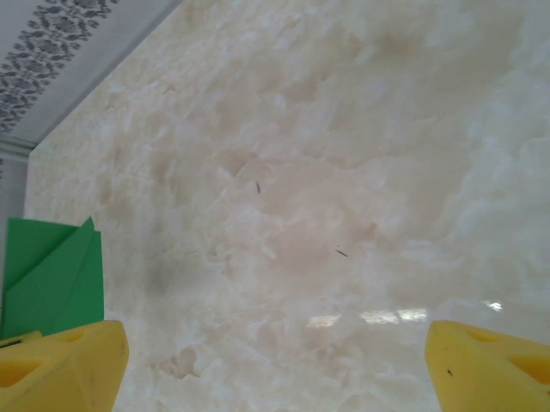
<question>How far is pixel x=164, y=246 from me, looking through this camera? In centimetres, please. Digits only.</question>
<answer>36.2</answer>
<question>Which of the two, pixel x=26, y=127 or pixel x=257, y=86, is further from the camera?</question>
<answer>pixel x=26, y=127</answer>
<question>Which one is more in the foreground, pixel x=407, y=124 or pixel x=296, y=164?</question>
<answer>pixel x=407, y=124</answer>
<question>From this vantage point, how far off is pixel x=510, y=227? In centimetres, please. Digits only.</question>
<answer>18.0</answer>
